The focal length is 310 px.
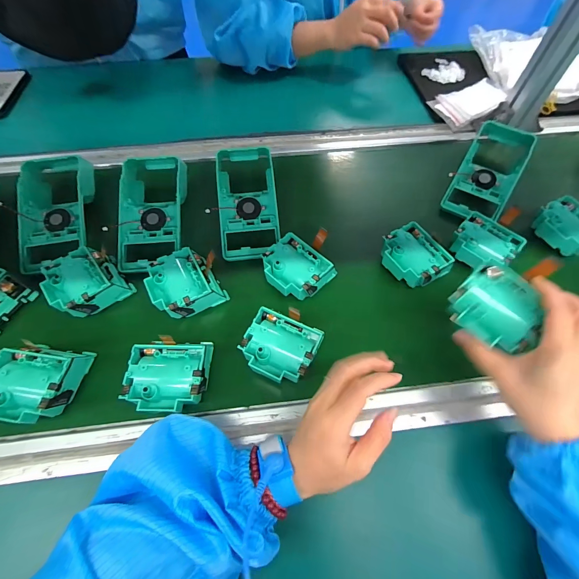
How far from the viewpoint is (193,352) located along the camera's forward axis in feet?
1.09

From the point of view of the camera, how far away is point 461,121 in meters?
0.56

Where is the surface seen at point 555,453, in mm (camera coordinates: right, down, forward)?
(199, 123, 232)

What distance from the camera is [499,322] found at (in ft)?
0.91

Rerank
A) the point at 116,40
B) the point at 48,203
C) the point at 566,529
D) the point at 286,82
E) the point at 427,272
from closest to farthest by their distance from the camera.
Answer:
1. the point at 566,529
2. the point at 427,272
3. the point at 48,203
4. the point at 116,40
5. the point at 286,82

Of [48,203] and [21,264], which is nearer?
[21,264]

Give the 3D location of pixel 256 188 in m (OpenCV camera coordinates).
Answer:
(-0.052, -0.162, 0.496)

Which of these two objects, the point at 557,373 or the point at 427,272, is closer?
the point at 557,373

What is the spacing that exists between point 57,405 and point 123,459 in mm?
107

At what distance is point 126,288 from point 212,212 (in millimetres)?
147

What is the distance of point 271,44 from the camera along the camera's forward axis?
577 millimetres

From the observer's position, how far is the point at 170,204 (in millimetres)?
449

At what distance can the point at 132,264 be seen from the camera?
1.349 feet

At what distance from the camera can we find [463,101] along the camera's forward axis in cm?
57.1

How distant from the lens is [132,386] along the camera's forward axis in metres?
0.30

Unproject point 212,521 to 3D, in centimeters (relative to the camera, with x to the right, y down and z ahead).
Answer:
(-5.5, 16.5, 21.9)

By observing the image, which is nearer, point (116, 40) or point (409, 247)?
point (409, 247)

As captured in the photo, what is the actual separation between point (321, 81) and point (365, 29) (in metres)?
0.19

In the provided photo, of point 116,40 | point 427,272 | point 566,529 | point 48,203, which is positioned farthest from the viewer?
point 116,40

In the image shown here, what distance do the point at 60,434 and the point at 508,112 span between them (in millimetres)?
794

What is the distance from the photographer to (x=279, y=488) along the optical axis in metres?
0.25

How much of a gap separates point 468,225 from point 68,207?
0.56 m

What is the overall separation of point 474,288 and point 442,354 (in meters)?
0.11
